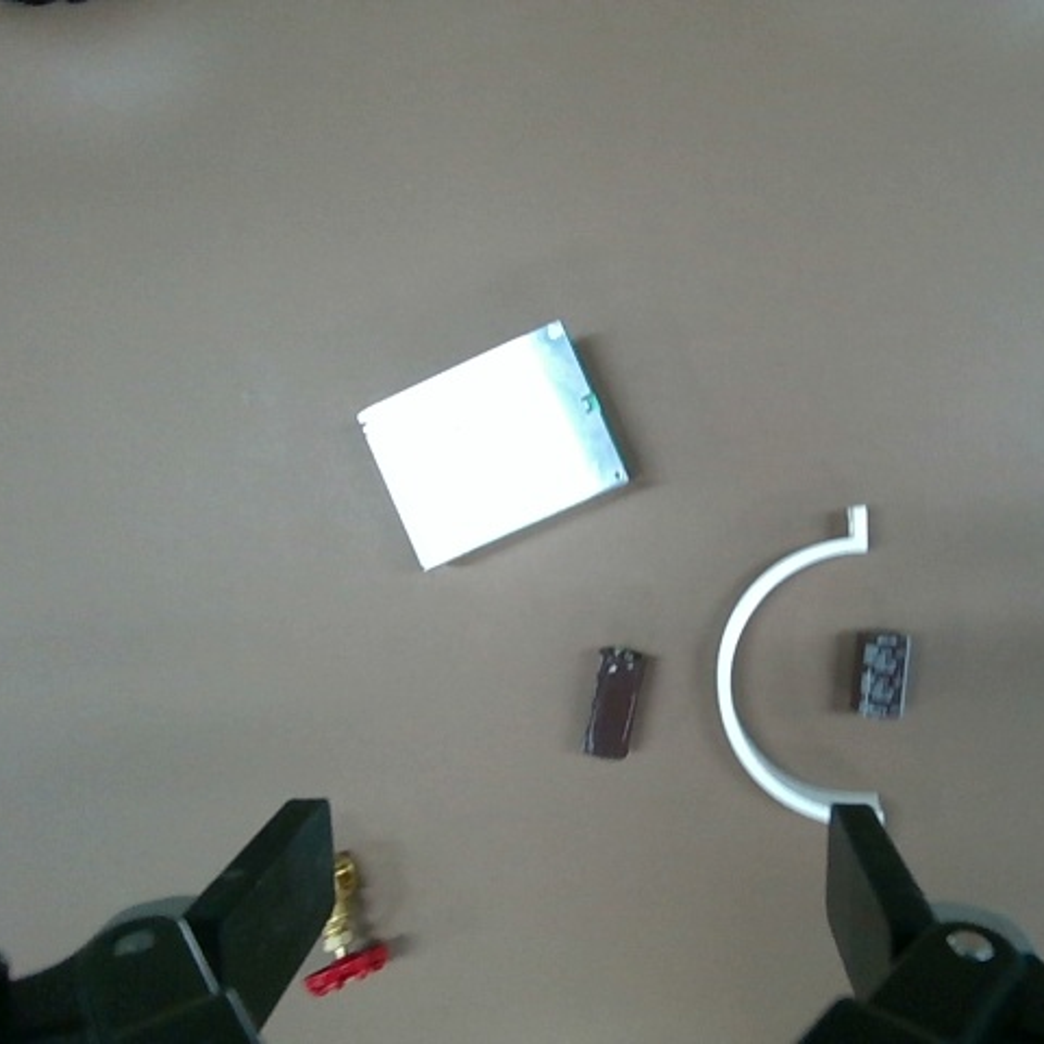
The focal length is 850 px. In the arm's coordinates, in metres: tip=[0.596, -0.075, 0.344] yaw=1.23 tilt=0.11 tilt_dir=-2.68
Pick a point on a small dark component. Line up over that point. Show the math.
Small dark component: pixel (623, 664)
Going straight down, the gripper lands at: (665, 627)
Gap right in the picture ≈ -0.024 m
Gap up in the picture ≈ -0.018 m
Picture right, in the arm's axes = (cos(yaw), sin(yaw)) = (cos(1.23), sin(1.23)) = (0.334, 0.942)
Picture up, in the arm's axes = (-sin(yaw), cos(yaw)) = (-0.942, 0.334)
Move = gap right × picture right + gap up × picture up = -0.024 × (0.334, 0.942) + (-0.018) × (-0.942, 0.334) = (0.009, -0.029) m
Goal = tip + move = (0.596, -0.075) + (0.009, -0.029) = (0.605, -0.104) m
Length of the move = √(0.009² + (-0.029)²) = 0.030 m
Lined up already (within 0.02 m)? 0.030 ≥ 0.02, so no
